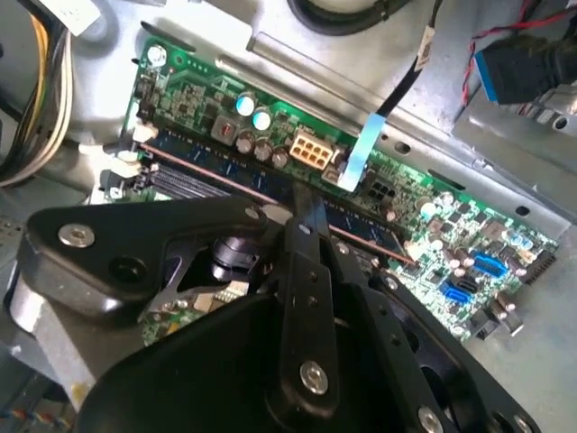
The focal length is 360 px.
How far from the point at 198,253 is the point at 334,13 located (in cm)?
12.5

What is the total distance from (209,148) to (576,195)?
0.468 ft

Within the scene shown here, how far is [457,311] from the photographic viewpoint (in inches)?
8.90

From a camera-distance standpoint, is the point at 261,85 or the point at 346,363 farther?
the point at 261,85

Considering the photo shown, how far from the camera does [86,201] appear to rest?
193 millimetres

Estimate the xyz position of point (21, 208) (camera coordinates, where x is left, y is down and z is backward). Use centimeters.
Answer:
(12.4, -0.3, -16.3)

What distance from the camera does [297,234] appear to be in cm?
11.8

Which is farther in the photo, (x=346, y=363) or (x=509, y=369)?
(x=509, y=369)

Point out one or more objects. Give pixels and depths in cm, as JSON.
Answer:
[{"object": "dark strip", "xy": [225, 172], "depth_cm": 15.8}, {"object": "motherboard", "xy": [433, 208], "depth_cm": 18.4}]

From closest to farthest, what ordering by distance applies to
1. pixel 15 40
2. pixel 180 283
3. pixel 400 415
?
pixel 400 415 < pixel 180 283 < pixel 15 40

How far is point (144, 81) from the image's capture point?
0.523 ft

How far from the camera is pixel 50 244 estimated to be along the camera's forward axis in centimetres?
6.5

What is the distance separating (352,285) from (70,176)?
0.550 feet

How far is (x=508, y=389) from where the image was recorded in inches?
8.06

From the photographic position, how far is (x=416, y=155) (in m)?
0.19

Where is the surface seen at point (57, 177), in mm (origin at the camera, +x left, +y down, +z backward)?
(124, -21, -190)

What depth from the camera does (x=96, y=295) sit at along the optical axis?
6.4 cm

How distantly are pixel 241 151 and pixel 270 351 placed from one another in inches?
4.39
